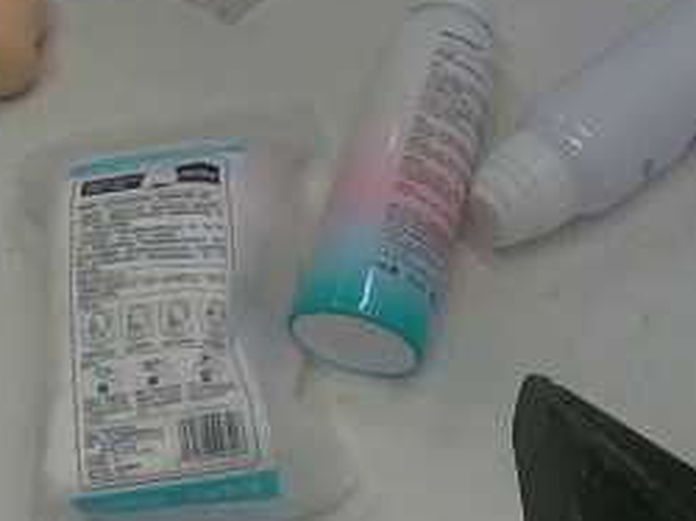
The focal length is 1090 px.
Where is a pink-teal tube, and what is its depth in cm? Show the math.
Pixel: (396, 185)
Edge pixels: (344, 159), (469, 197)
Size in pixels = sqrt((469 - 344)^2 + (197 - 159)^2) = 131 px
Physical size: about 4.3 cm
Depth = focal length * physical size / size in pixels = 1090 * 4.3 / 131 = 35.8 cm
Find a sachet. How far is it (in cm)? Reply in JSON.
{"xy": [165, 327], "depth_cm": 33.5}
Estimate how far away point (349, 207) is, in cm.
35.1
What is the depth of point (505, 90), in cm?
41.1
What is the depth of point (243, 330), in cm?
34.0
